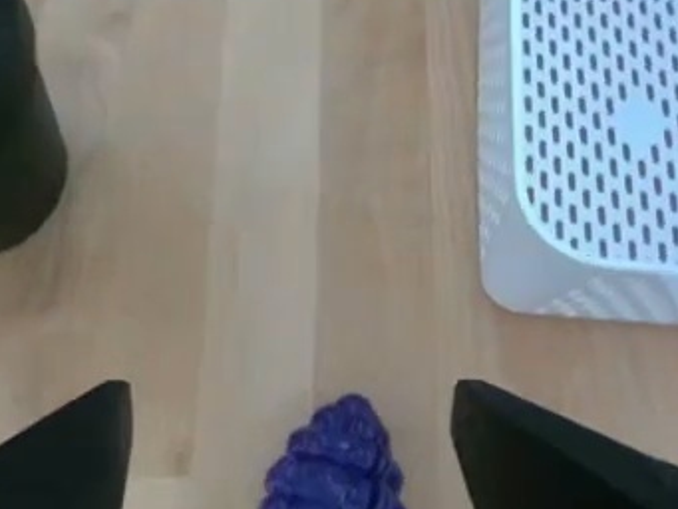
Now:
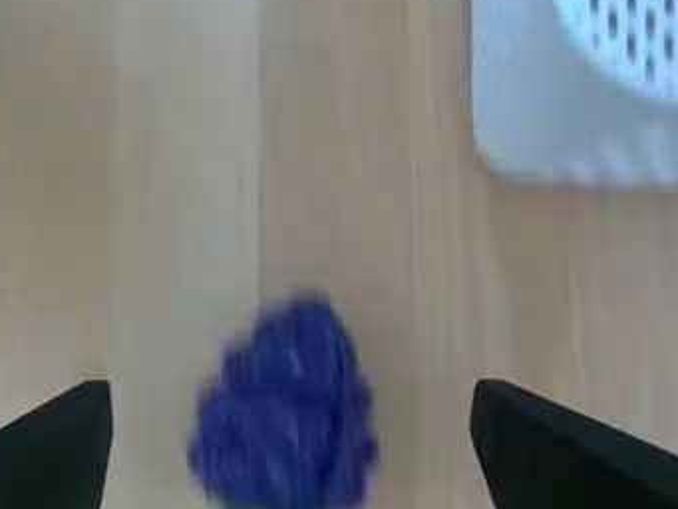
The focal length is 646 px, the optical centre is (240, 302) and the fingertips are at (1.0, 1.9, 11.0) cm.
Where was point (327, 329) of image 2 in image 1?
[367, 417]
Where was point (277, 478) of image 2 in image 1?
out of view
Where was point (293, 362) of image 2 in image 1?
[341, 442]
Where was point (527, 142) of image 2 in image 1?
[518, 286]
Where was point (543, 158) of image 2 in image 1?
[532, 297]
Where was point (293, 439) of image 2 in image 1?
[342, 502]
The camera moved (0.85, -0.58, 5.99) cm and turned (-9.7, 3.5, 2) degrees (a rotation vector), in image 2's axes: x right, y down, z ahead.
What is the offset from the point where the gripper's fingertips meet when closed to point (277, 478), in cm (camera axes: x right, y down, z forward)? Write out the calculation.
In image 1: out of view, so can't triangulate
Estimated depth ≈ 15.2 cm
Right of the camera = (x - centre x) * depth / focal length = (277 - 240) * 15.2 / 646 = 0.9 cm
Down from the camera = (y - centre y) * depth / focal length = (478 - 302) * 15.2 / 646 = 4.1 cm
From the fingertips = (right, down, depth) - fingertips = (0.9, 4.1, 15.2) - (1.0, 1.9, 11.0) = (-0.1, 2.2, 4.2) cm
Would the fingertips close on that exact spot? no
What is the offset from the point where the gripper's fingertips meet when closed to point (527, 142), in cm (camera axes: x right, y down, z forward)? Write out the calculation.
In image 1: (518, 286)
Lens distortion: small
With the camera's turn undone = (518, 286) rotated by (9.7, -3.5, -2) degrees = (475, 168)
Parallax in x = 475 - 527 = -52 px
Pixels from centre = 475 - 240 = 235 px
Depth = (focal length * move right - pixels from centre * move ahead) / parallax = (646 * 0.85 - 235 * 5.99) / (-52) = (549.1 - 1407.65) / (-52) = -858.55 / (-52) = 16.5 cm
Right of the camera ≈ 7.5 cm
Down from the camera ≈ -4.2 cm
From the fingertips = (right, down, depth) - fingertips = (7.5, -4.2, 16.5) - (1.0, 1.9, 11.0) = (6.5, -6.1, 5.5) cm
Would the fingertips close on that exact spot? no
